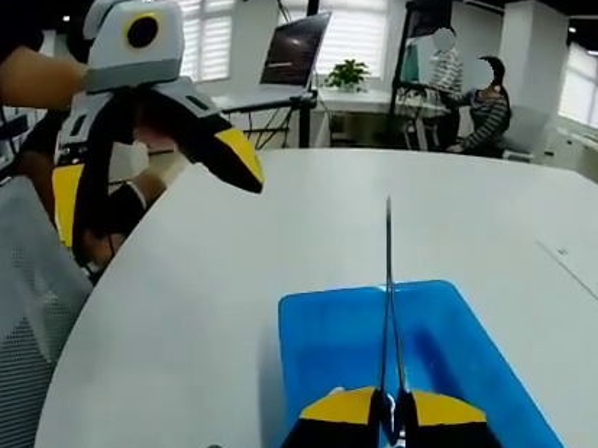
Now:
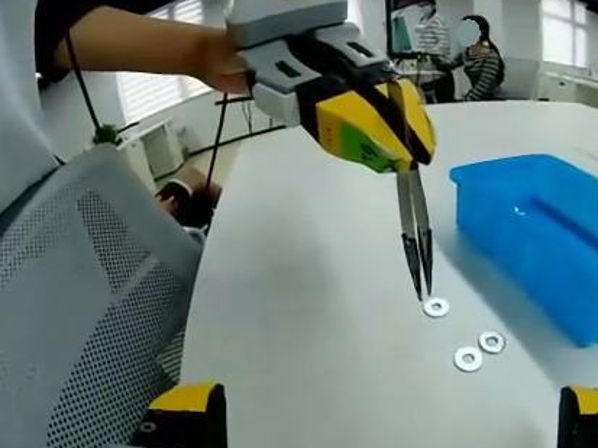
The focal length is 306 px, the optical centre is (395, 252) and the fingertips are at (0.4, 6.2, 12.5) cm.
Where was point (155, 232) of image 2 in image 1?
[55, 268]
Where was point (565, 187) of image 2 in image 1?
[454, 335]
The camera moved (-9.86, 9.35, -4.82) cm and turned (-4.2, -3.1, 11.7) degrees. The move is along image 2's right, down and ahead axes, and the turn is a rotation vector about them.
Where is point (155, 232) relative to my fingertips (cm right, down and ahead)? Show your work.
Same point in image 1: (55, 268)
Lens distortion: too large to triangulate
Depth ≈ 22.8 cm
Right of the camera ≈ -23.1 cm
Down from the camera ≈ -1.9 cm
From the fingertips = (right, down, depth) - fingertips = (-23.1, -1.9, 22.8) - (0.4, 6.2, 12.5) = (-23.5, -8.1, 10.3) cm
If I closed now, would that point be between the fingertips? no
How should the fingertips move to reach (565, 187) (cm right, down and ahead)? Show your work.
Same point in image 1: (454, 335)
Lens distortion: too large to triangulate
Depth ≈ 25.5 cm
Right of the camera ≈ 16.2 cm
Down from the camera ≈ -6.2 cm
From the fingertips = (right, down, depth) - fingertips = (16.2, -6.2, 25.5) - (0.4, 6.2, 12.5) = (15.8, -12.4, 13.0) cm
If I closed now, would that point be between the fingertips? no
